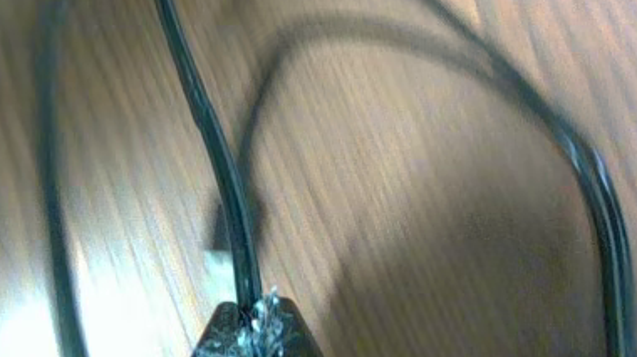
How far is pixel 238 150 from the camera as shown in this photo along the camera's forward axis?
187 millimetres

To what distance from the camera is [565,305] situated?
200mm

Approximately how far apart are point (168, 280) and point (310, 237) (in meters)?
0.049

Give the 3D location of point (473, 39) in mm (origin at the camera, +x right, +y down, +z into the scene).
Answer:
(59, -54, 219)

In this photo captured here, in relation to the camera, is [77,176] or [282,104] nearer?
[77,176]

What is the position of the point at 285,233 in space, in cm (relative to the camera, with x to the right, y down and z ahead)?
(-1.2, 1.9, 18.4)

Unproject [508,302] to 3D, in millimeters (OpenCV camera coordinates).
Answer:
(63, 42, 196)

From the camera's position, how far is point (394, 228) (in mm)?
193

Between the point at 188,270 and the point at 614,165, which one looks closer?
the point at 188,270

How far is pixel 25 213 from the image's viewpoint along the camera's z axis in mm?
166

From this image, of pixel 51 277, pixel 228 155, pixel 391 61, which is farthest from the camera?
pixel 391 61

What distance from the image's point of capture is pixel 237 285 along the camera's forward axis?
17.6 centimetres

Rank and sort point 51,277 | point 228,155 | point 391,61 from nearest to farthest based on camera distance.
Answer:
point 51,277 < point 228,155 < point 391,61

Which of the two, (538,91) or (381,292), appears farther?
(538,91)

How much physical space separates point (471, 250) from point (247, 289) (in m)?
0.079

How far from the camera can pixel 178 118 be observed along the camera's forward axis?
18.5cm

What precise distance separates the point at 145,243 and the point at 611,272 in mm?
162

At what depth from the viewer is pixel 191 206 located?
17.9cm

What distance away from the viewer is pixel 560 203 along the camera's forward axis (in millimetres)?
209

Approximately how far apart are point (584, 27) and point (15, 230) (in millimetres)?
227

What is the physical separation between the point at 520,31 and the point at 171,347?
17.6 centimetres

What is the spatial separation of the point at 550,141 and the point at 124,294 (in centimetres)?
16.2

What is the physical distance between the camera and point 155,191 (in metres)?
0.177
